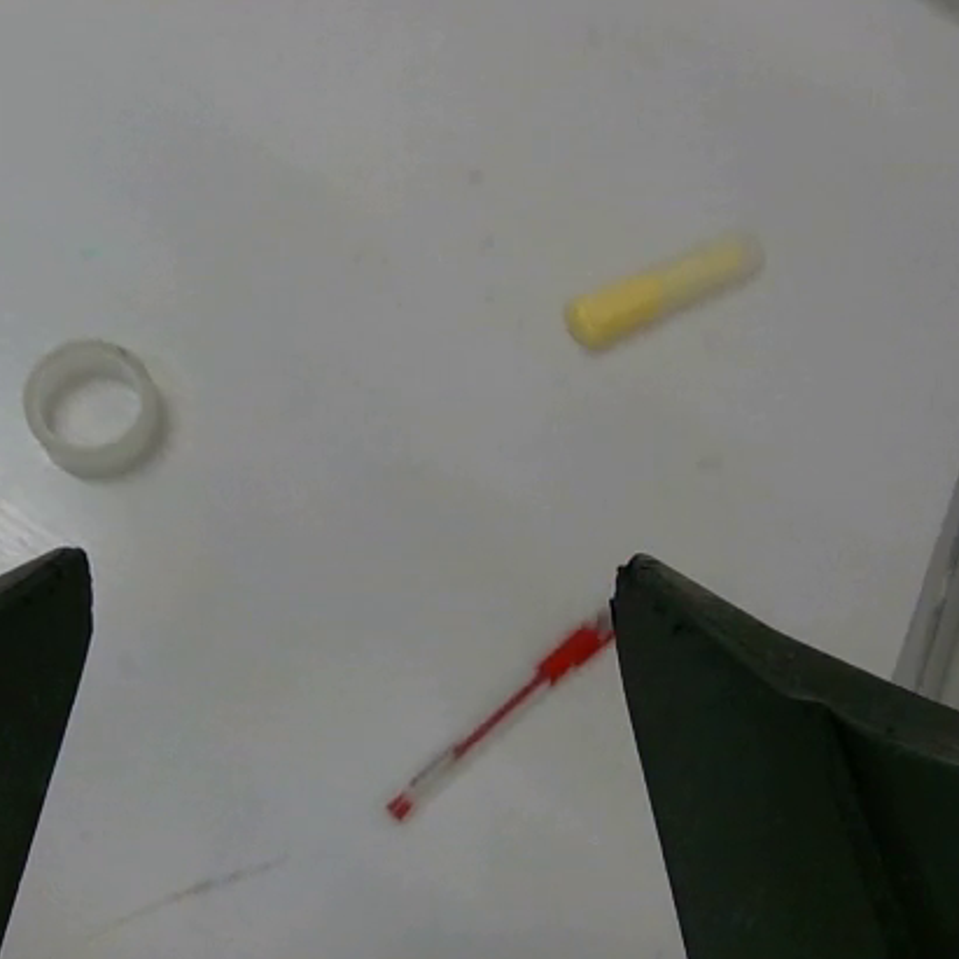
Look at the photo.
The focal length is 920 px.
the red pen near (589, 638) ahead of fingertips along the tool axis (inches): 4
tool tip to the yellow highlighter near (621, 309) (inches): 13
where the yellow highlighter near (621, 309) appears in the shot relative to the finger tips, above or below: above
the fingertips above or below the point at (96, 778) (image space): above
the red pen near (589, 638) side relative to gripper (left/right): right
